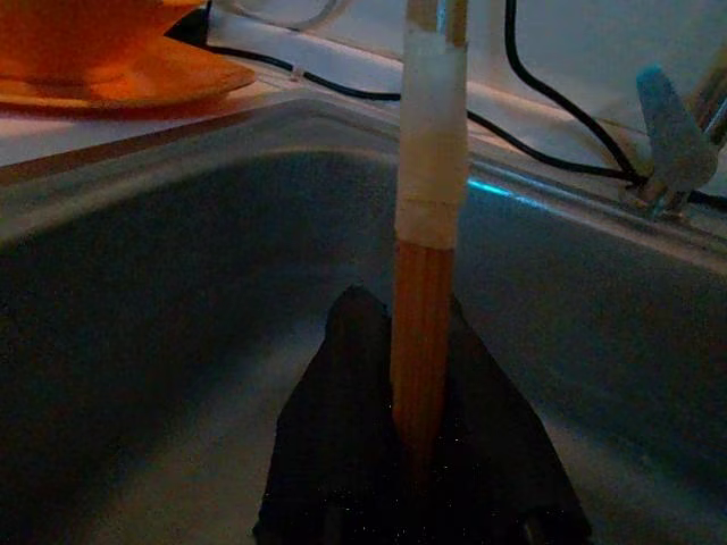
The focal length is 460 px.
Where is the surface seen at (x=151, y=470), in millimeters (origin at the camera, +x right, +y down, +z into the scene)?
(-112, 108, 244)

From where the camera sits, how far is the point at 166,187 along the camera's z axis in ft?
0.669

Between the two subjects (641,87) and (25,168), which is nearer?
(25,168)

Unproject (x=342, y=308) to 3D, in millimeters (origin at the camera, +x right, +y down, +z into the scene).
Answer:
(-3, 7, 82)

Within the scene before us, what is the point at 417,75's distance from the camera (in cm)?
6.2

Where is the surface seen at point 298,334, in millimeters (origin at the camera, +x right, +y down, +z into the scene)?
(-45, 47, 328)

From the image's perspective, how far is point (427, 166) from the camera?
6.2 centimetres

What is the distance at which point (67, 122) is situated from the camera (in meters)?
0.223

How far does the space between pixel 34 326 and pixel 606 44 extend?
1.184 feet

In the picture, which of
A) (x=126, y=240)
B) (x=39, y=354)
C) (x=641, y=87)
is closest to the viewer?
(x=39, y=354)

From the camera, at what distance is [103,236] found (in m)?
0.180

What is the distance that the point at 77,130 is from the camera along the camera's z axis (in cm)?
21.8

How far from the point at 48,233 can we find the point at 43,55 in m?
0.131

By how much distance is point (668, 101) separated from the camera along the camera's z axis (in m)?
0.246

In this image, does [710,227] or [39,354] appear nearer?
[39,354]

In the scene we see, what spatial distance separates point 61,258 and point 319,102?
22.4 cm

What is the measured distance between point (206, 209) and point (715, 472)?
0.352 metres

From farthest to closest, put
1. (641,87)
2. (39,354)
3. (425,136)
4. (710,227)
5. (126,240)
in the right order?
(710,227) → (641,87) → (126,240) → (39,354) → (425,136)

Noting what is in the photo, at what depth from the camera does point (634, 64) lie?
1.000ft

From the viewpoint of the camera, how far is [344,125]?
0.315 metres

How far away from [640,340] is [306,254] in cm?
21.9

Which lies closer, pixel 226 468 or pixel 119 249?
pixel 119 249

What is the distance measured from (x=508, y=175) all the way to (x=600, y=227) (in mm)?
65
